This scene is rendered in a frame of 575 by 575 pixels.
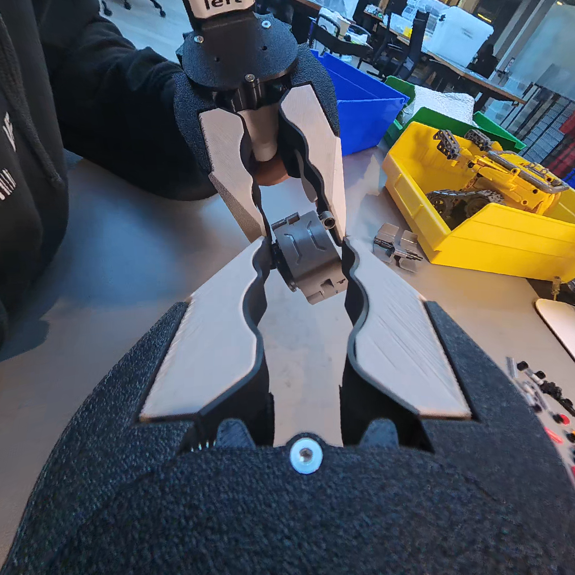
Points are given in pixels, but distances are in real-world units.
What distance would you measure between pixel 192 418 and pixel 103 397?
0.85 inches

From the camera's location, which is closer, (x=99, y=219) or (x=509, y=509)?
(x=509, y=509)

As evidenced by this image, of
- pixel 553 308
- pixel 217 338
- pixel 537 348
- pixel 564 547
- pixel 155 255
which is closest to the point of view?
pixel 564 547

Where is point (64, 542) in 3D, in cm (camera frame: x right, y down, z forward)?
(-3.4, 3.9, 5.0)

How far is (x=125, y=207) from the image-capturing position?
27.5cm

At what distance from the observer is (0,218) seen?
165mm

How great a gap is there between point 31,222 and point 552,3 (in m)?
7.168

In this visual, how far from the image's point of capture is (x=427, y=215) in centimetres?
34.0

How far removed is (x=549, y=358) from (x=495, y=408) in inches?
13.54

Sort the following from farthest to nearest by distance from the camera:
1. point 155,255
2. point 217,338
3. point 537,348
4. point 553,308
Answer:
1. point 553,308
2. point 537,348
3. point 155,255
4. point 217,338

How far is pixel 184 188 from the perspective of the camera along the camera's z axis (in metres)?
0.299

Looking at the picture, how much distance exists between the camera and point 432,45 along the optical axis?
3.172 metres

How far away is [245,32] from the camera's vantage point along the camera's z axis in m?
0.175

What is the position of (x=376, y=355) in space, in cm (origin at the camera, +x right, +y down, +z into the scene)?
(2.3, 1.7, 7.5)

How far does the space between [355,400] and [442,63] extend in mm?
3903

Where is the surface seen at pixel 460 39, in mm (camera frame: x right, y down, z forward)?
(2028, -2902, 3053)

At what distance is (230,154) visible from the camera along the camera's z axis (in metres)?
0.167

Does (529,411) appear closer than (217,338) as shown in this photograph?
Yes

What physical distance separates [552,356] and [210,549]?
0.402 metres

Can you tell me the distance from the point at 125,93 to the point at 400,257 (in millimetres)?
333

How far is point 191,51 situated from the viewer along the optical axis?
17.5 cm

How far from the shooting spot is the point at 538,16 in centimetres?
403.5
